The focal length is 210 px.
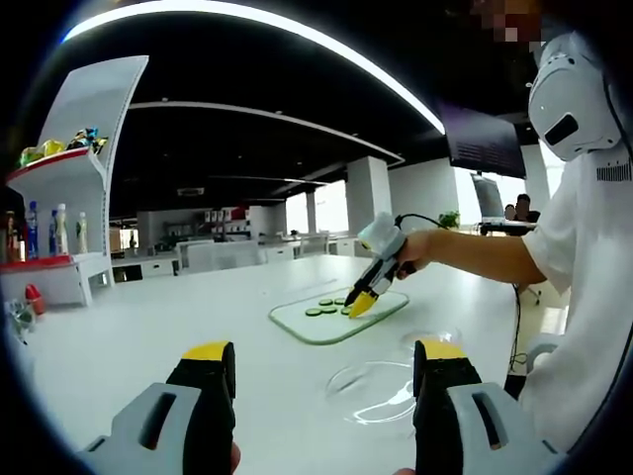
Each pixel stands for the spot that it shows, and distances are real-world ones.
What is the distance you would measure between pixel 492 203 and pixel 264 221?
565.6 centimetres

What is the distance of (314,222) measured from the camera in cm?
605.7

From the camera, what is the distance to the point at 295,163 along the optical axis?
15.774 feet

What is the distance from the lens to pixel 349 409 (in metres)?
0.156

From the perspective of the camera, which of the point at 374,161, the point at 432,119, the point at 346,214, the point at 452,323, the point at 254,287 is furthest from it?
the point at 346,214

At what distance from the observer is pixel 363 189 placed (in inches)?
187.95

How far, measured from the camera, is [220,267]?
1090 millimetres

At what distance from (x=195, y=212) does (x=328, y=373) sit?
21.133 ft

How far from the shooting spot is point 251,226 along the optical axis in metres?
5.724

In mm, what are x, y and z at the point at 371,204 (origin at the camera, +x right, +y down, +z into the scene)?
(1103, -847, 4625)

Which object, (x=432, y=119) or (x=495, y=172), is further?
(x=432, y=119)

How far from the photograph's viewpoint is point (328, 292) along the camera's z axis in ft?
1.843

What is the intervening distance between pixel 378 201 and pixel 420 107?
2.637 metres

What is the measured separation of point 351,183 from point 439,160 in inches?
93.67

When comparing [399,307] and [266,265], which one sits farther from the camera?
[266,265]

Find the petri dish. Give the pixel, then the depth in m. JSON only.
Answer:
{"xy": [381, 388], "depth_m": 0.182}

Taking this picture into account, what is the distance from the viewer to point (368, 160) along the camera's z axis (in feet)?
15.115

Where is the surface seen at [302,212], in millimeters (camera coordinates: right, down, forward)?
(-593, -841, 5940)
